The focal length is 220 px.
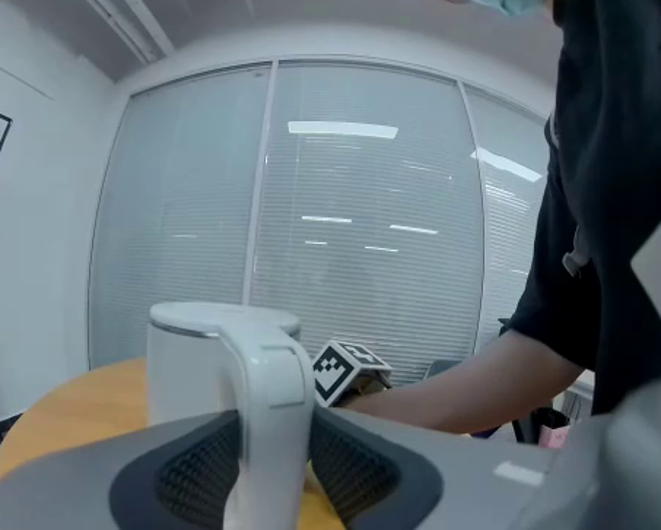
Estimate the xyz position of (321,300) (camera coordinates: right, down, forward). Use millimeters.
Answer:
(-36, 154, 971)

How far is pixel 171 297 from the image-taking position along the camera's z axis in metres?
0.910

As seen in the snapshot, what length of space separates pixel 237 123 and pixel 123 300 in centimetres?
118.4

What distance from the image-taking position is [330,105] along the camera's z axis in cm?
112.2

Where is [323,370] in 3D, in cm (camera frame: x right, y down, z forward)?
(-0.6, 13.0, 25.4)

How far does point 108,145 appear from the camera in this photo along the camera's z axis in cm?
99.1

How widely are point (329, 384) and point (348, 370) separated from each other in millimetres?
29

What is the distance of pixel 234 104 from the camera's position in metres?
1.096

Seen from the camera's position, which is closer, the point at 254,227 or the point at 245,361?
the point at 245,361

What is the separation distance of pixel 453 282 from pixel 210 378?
44.11 inches

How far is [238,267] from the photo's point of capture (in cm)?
96.0

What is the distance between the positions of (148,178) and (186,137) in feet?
1.067

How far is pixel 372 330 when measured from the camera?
3.166 feet

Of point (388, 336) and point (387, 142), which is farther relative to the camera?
point (387, 142)

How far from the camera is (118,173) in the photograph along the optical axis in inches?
38.88

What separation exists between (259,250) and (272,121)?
0.715 metres

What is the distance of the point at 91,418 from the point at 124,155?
5.171ft

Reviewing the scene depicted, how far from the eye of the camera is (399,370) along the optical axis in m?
0.943

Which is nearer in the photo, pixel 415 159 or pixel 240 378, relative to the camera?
pixel 240 378

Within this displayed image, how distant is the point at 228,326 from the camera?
0.389ft

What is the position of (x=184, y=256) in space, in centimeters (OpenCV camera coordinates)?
(-71.4, -6.7, 94.7)
